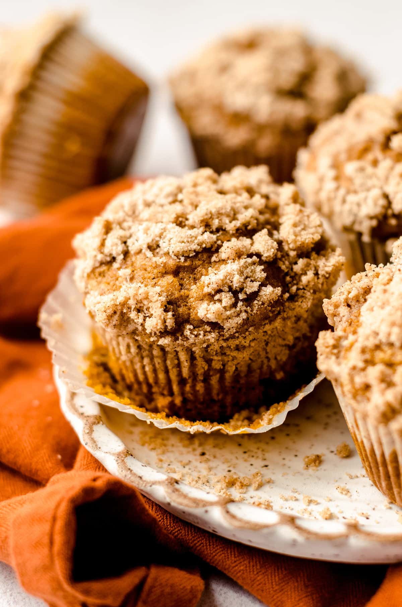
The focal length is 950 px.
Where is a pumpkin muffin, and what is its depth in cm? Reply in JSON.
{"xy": [208, 291], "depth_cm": 24.8}
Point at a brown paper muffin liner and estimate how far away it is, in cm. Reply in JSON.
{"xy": [148, 368], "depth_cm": 26.3}
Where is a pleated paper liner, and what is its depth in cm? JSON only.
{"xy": [77, 346], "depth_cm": 28.8}
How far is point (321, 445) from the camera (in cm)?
26.0
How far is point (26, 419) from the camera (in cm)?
27.7
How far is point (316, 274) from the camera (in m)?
0.259
